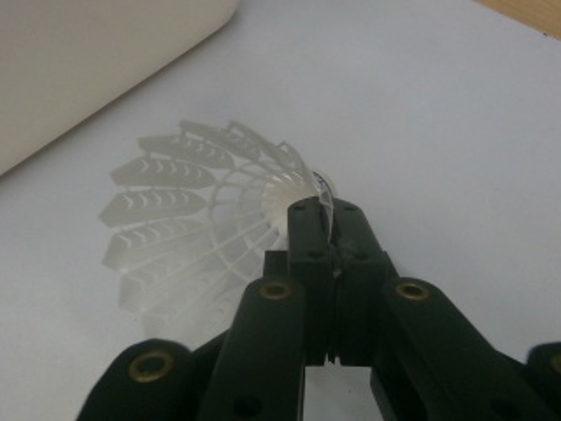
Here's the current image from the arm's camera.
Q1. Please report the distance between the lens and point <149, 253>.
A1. roughly 16.6 cm

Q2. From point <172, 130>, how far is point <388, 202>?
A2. roughly 11.5 cm

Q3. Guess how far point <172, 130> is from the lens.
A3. roughly 19.8 cm

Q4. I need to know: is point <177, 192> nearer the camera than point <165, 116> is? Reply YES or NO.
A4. YES

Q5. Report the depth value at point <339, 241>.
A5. roughly 9.0 cm

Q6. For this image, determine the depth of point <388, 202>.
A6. roughly 18.1 cm

